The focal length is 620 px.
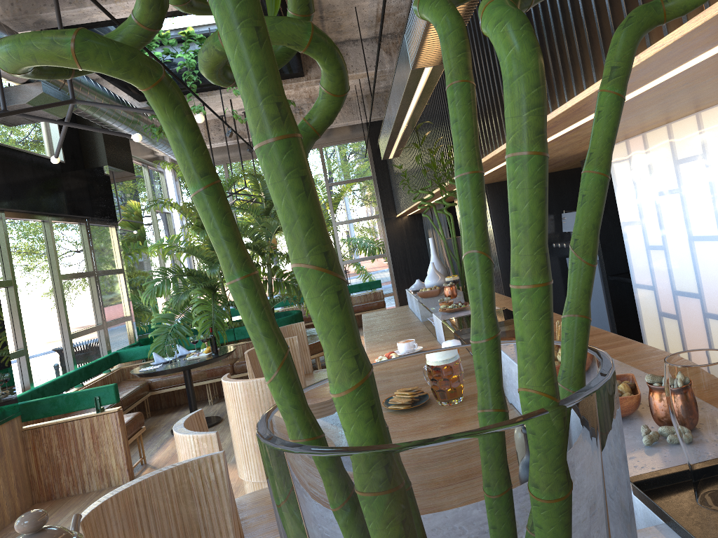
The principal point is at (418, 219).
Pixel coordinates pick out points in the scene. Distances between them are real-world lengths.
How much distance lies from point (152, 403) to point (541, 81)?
29.2 ft

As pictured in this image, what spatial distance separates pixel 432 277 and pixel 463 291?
272mm

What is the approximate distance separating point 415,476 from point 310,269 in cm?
10

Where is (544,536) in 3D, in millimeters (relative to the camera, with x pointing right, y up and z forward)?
(54, -136, 267)

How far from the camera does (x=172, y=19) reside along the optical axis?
8528 mm

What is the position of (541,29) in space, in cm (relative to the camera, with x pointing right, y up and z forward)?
(54, 83, 273)

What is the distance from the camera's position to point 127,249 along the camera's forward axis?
842 centimetres

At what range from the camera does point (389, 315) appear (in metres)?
4.90

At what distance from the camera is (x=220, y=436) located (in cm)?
625

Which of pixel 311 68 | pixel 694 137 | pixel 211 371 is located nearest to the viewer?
pixel 694 137

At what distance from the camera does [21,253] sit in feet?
21.5

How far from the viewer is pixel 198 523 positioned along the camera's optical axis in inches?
70.9

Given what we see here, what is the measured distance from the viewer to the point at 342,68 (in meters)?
0.44

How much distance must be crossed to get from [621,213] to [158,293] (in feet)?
20.4

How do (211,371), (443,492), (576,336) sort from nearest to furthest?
(443,492)
(576,336)
(211,371)

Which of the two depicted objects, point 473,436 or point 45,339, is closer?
point 473,436

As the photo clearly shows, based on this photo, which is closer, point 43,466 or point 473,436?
point 473,436

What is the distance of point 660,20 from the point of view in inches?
15.4

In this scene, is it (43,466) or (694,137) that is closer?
(694,137)

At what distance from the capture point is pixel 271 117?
0.87ft

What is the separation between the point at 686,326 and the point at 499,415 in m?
3.97

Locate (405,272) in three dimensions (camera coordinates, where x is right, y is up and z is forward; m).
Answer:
(-0.26, -1.09, 12.62)

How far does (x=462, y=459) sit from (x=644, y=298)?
4573 millimetres
